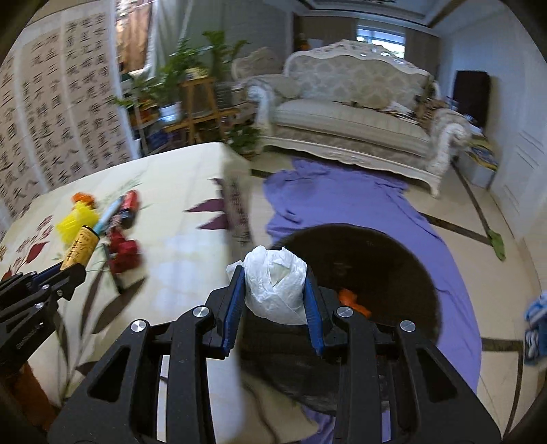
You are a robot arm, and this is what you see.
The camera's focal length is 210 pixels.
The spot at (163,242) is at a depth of 22.0 centimeters.
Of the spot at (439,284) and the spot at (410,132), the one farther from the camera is the spot at (410,132).
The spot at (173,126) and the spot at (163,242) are 128.4 centimeters apart.
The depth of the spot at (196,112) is 125.3 centimeters.
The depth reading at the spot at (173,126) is 118.6 centimeters.
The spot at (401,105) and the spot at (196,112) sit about 179.3 centimeters from each other.
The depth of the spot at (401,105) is 150.7 centimeters.
